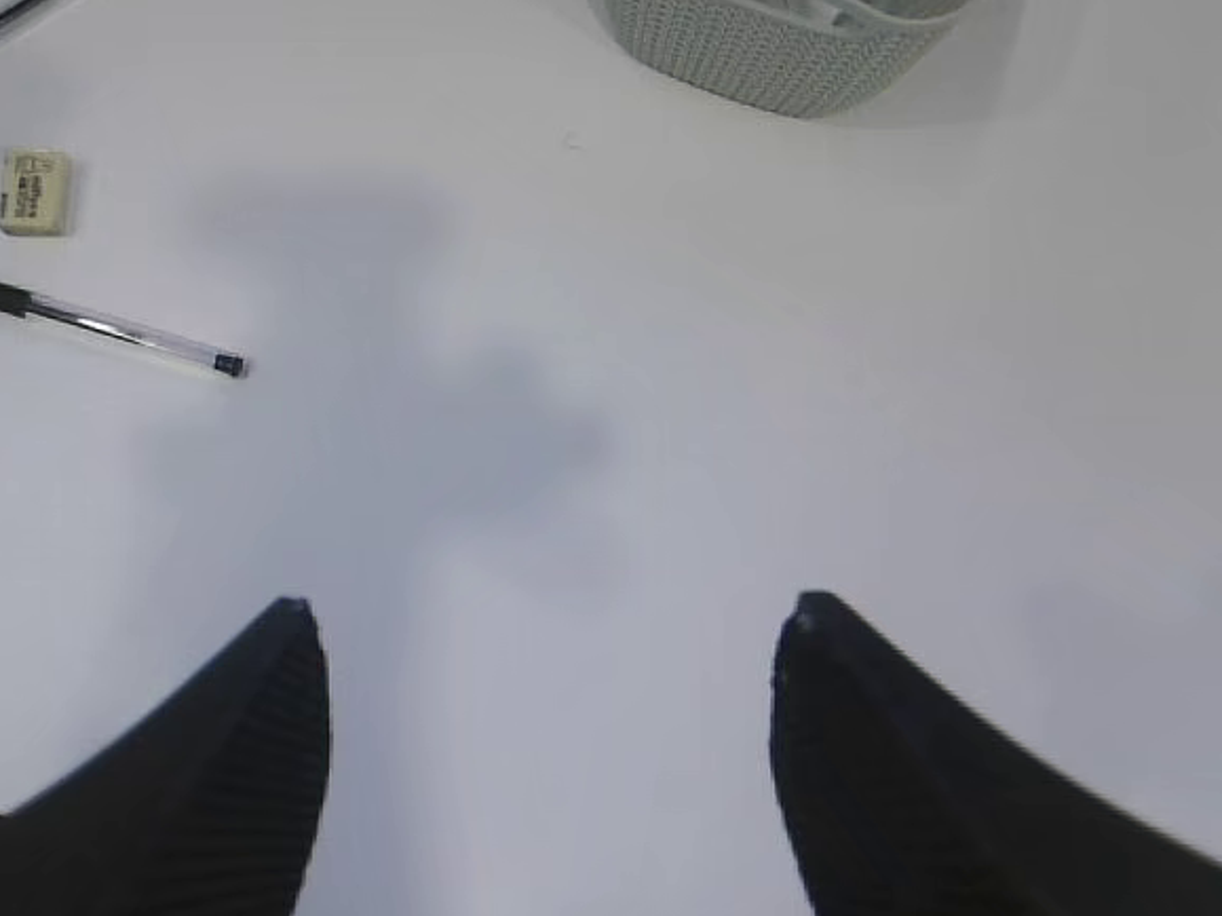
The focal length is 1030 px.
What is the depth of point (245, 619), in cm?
38.2
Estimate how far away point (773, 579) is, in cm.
40.7
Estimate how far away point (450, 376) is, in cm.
41.5
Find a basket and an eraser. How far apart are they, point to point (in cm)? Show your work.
Basket: at (760, 55), depth: about 41.5 cm
Eraser: at (34, 193), depth: about 40.5 cm
Difference in the image plane: about 28.9 cm
Depth difference = 41.5 - 40.5 = 1.0 cm
Distance = sqrt(difference in the image plane^2 + depth difference^2) = sqrt(28.9^2 + 1.0^2) = 28.9 cm
